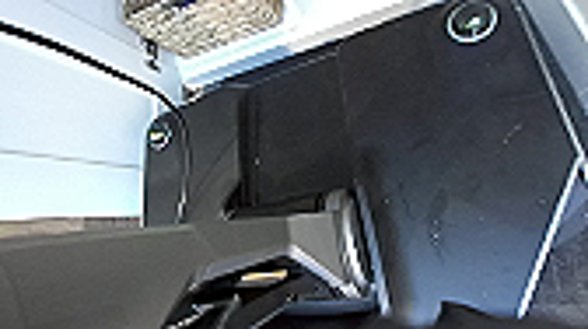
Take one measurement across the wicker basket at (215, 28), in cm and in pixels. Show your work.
Real size ~ 29.1 cm
Opposite edges: (134, 28), (264, 28)
Apparent size = 264 - 134 = 130 px
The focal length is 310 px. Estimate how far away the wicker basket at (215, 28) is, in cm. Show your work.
Distance from the camera = focal length * real size / apparent size = 310 * 29.1 / 130 = 69.4 cm
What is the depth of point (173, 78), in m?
0.82
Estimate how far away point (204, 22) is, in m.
0.69
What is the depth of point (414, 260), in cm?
36.0
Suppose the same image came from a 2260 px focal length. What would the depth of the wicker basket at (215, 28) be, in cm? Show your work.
Distance from the camera = focal length * real size / apparent size = 2260 * 29.1 / 130 = 505.9 cm
